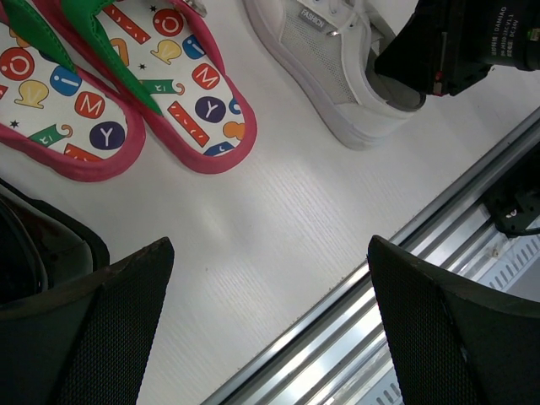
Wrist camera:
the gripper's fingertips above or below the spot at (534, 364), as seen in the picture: above
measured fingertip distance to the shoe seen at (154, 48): 9.1 in
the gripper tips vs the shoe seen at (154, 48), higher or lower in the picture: lower
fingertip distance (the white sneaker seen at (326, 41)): 8.9 in
